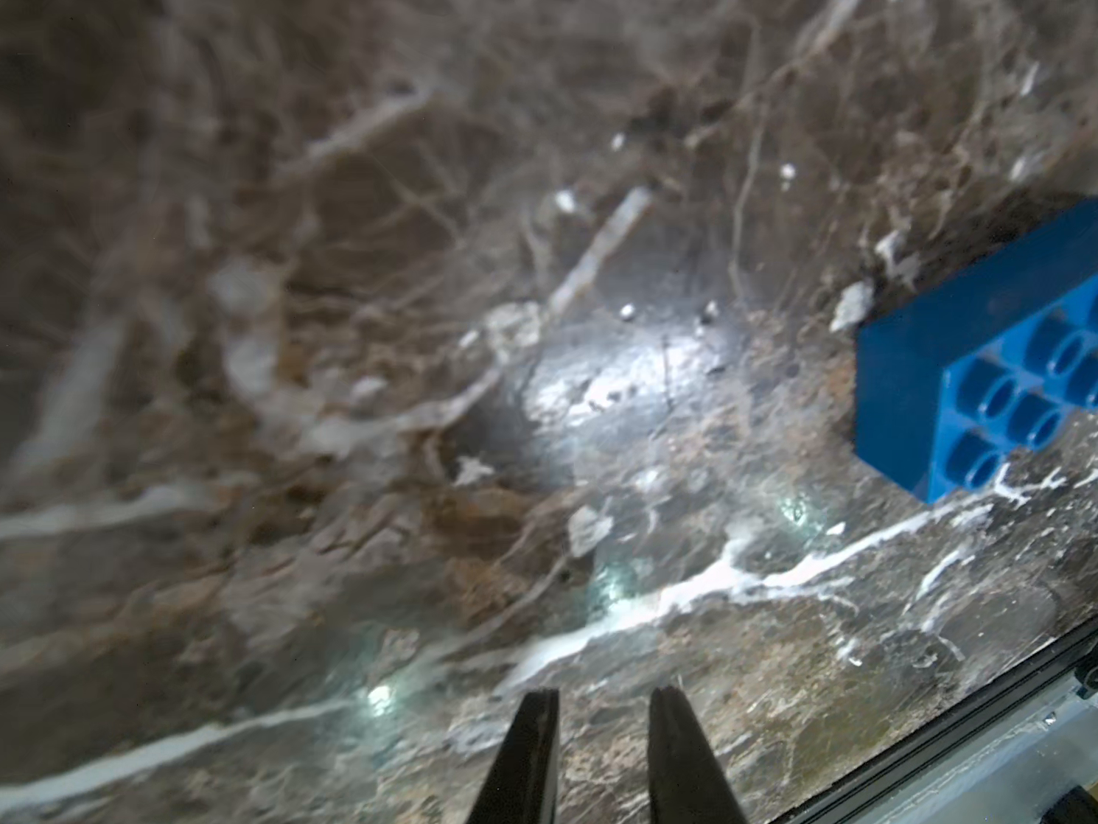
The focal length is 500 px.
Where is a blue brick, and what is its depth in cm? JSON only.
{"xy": [979, 366], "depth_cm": 8.5}
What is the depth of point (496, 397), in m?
0.073
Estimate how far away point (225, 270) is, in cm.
5.3
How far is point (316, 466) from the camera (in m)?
0.067
